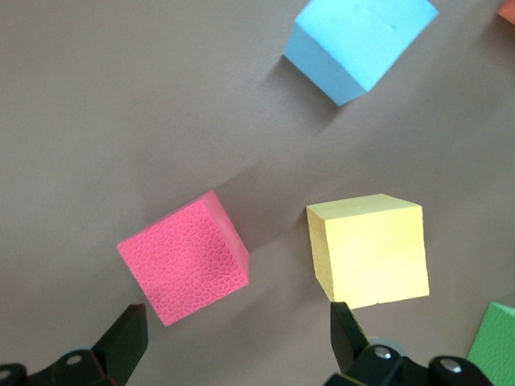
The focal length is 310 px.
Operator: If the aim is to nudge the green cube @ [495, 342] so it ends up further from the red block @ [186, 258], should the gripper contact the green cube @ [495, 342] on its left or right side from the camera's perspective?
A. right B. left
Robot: B. left
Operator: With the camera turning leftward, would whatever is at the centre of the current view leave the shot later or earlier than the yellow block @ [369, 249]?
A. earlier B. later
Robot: B. later
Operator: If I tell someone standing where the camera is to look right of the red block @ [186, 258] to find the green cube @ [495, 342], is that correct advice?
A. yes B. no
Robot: A. yes
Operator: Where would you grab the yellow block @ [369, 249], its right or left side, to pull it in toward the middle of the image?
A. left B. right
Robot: A. left
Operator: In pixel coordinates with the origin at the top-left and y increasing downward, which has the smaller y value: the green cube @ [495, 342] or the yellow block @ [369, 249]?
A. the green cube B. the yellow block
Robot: B. the yellow block
